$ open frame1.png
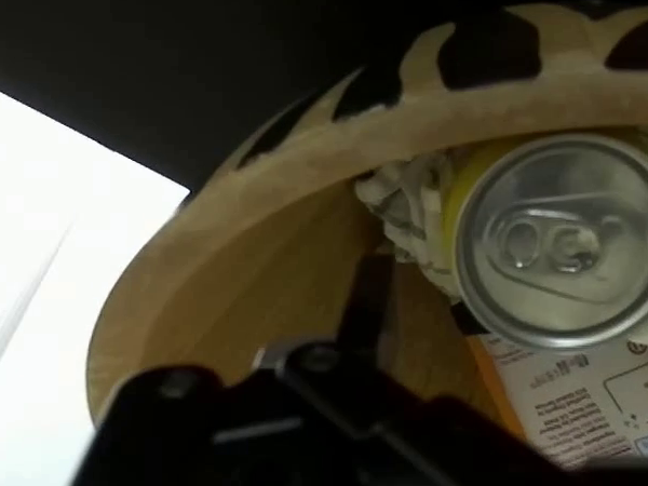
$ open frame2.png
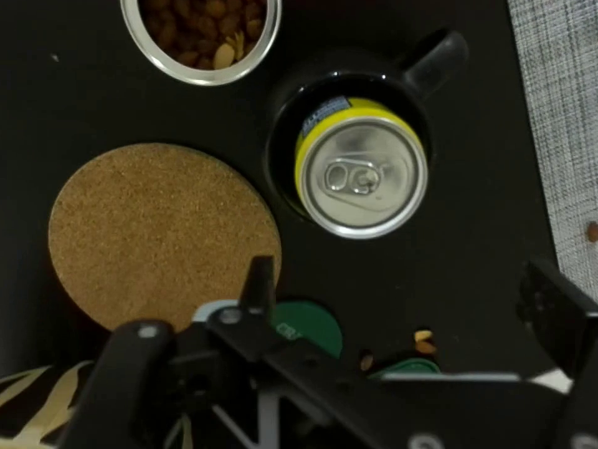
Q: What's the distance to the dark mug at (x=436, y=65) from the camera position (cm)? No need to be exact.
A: Somewhere near 24 centimeters.
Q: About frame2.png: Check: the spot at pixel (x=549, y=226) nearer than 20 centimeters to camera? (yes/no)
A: no
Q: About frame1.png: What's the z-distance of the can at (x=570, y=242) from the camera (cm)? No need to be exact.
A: It's about 17 centimeters away.
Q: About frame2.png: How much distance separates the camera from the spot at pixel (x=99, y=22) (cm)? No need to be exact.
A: Maybe 31 centimeters.
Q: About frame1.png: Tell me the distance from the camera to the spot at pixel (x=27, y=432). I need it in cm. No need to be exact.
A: I'd estimate 89 centimeters.
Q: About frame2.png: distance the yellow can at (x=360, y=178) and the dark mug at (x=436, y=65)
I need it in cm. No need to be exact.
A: Around 8 centimeters.
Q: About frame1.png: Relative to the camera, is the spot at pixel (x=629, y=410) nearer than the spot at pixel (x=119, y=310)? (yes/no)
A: no
